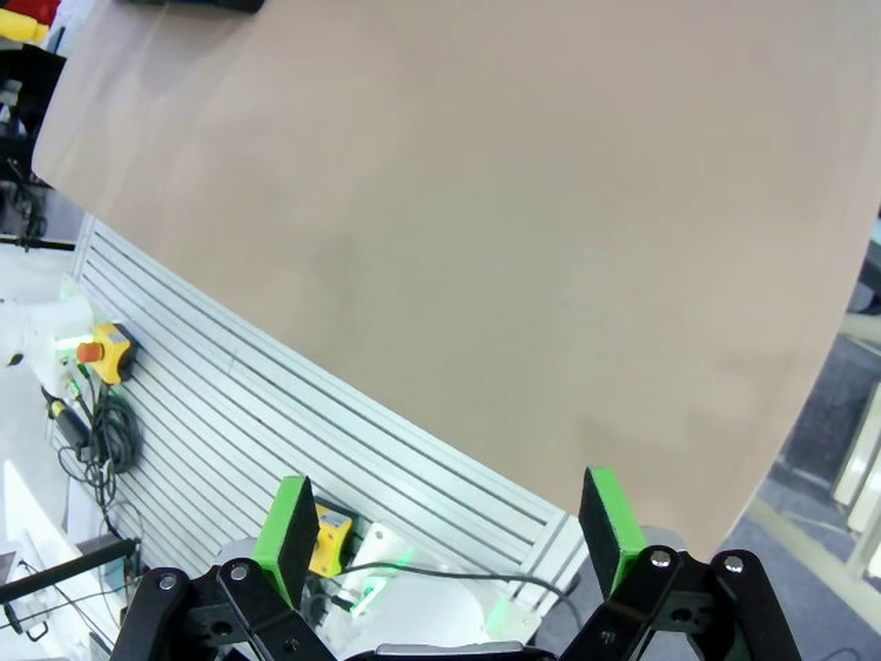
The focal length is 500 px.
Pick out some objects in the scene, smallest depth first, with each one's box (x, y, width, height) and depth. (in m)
- yellow plastic object: [308, 504, 44, 73]; 0.574 m
- yellow plastic object: [88, 322, 48, 64]; 0.713 m
- black object: [80, 384, 60, 95]; 0.760 m
- coiled black cable: [58, 370, 82, 168]; 0.760 m
- black object: [41, 388, 51, 75]; 0.796 m

